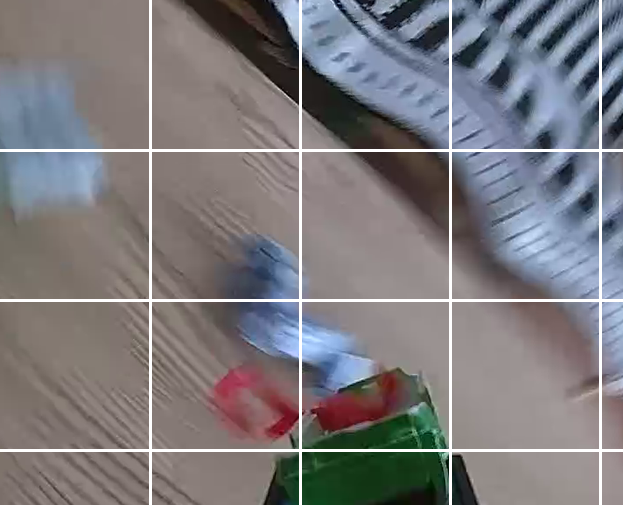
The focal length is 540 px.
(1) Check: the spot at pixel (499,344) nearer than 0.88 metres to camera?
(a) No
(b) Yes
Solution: b
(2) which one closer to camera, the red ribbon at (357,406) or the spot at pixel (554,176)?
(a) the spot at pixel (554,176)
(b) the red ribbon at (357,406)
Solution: b
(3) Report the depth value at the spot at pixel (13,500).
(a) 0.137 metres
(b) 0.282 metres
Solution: a
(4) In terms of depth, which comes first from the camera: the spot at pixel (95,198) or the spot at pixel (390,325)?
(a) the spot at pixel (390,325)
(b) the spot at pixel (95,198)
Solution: b
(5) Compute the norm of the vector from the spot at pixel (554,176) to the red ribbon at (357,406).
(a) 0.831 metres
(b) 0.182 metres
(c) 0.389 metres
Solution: a
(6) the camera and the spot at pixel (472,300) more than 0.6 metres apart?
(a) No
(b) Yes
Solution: a
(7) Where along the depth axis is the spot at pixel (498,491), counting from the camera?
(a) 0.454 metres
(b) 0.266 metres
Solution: b
